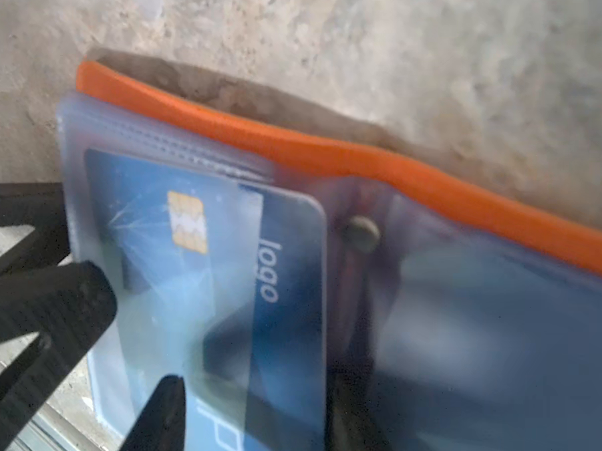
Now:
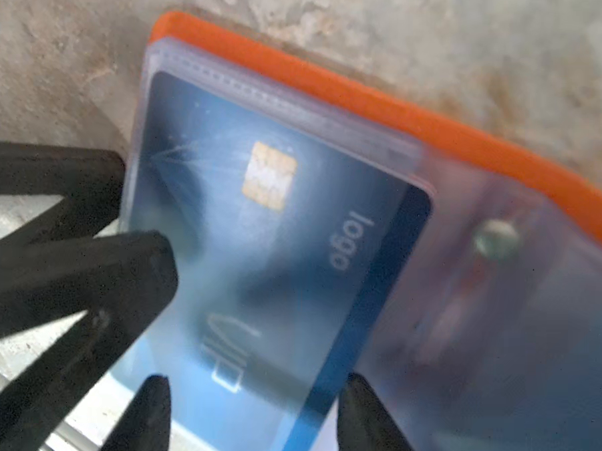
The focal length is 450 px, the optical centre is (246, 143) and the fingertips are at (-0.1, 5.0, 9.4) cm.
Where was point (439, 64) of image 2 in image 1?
[334, 126]
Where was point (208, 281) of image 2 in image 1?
[179, 337]
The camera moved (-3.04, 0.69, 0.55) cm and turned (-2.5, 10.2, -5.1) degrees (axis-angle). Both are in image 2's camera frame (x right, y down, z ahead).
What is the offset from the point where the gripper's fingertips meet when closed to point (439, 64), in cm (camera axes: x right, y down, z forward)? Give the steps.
In image 1: (334, 126)
Lens distortion: small
With the camera's turn undone = (334, 126) rotated by (2.5, -10.2, 5.1) degrees = (255, 111)
Shift in x = 255 - 439 = -184 px
Pixels from centre = 255 - 246 = 9 px
Depth = (focal length * move right - pixels from centre * move ahead) / shift = (450 * (-3.04) - 9 * 0.55) / (-184) = (-1368 - 4.95) / (-184) = -1372.95 / (-184) = 7.5 cm
Right of the camera = (x - centre x) * depth / focal length = (439 - 246) * 7.5 / 450 = 3.2 cm
Down from the camera = (y - centre y) * depth / focal length = (64 - 143) * 7.5 / 450 = -1.3 cm
Offset = (right, down, depth) - fingertips = (3.2, -1.3, 7.5) - (-0.1, 5.0, 9.4) = (3.3, -6.3, -1.9) cm
Between the fingers? no
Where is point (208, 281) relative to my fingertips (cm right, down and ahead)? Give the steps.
In image 1: (179, 337)
Lens distortion: small
With the camera's turn undone = (179, 337) rotated by (2.5, -10.2, 5.1) degrees = (79, 312)
Shift in x = 79 - 208 = -129 px
Pixels from centre = 79 - 246 = -167 px
Depth = (focal length * move right - pixels from centre * move ahead) / shift = (450 * (-3.04) - (-167) * 0.55) / (-129) = (-1368 - (-91.85)) / (-129) = -1276.15 / (-129) = 9.9 cm
Right of the camera: about -0.8 cm
Down from the camera: about 2.8 cm
Offset = (right, down, depth) - fingertips = (-0.8, 2.8, 9.9) - (-0.1, 5.0, 9.4) = (-0.7, -2.2, 0.5) cm
Between the fingers? maybe
